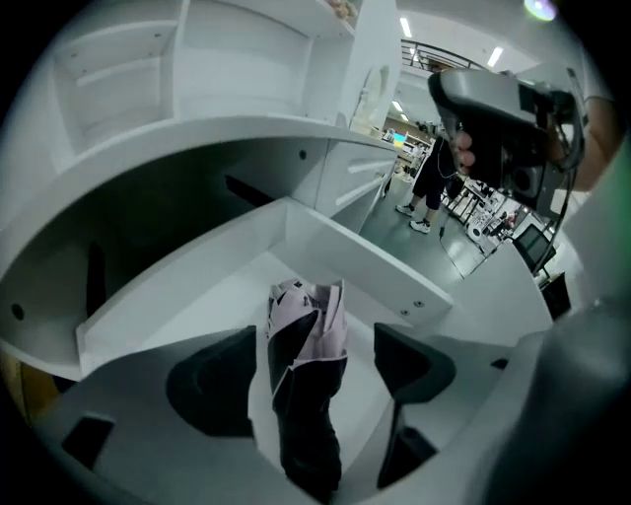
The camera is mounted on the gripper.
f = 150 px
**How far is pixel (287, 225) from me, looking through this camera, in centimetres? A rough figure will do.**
The distance from the camera to pixel (287, 225) is 28 cm.

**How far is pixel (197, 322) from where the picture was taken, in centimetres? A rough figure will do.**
Pixel (197, 322) appears at a camera distance of 17 cm.

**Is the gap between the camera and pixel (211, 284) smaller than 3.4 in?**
nope

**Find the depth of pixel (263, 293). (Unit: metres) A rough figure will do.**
From where the picture was taken, pixel (263, 293) is about 0.22 m away.

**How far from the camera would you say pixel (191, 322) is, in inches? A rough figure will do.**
From the viewpoint of this photo, pixel (191, 322) is 6 in away.

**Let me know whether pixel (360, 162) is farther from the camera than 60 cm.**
nope

